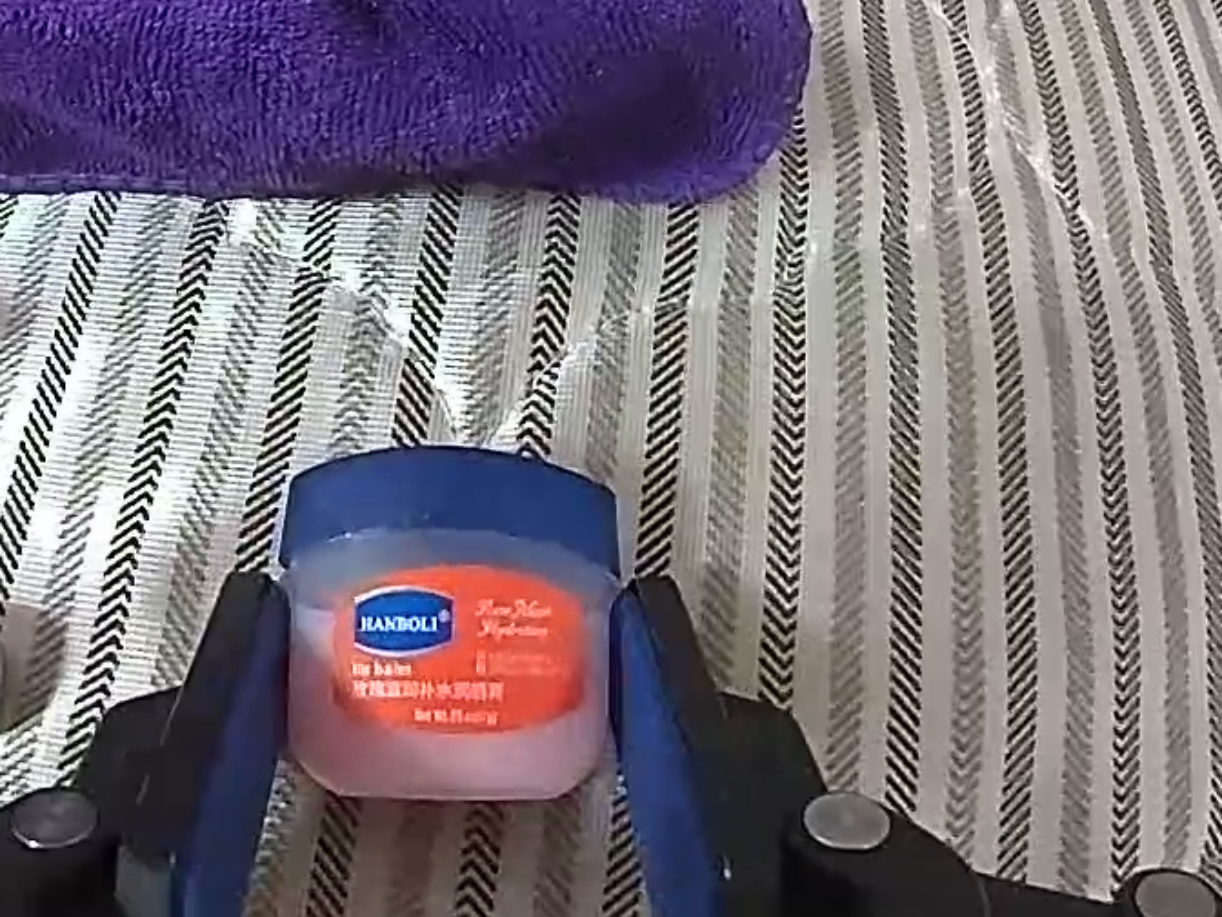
Q: Estimate the lip balm jar's real width, not how big it looks in the image. Use centimeters. Leave out the unit.
A: 3.2
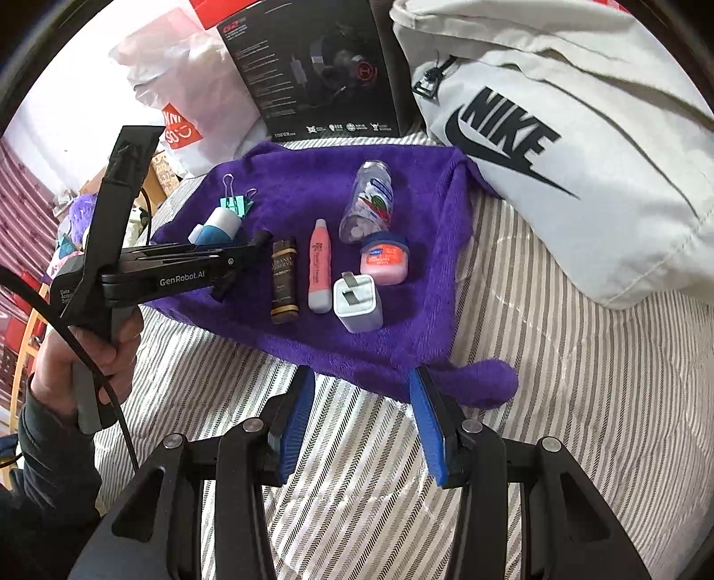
Q: Estimate the white charger's real width, not how big it looks in the image. Use centimeters. Leave out the unit.
A: 2.9
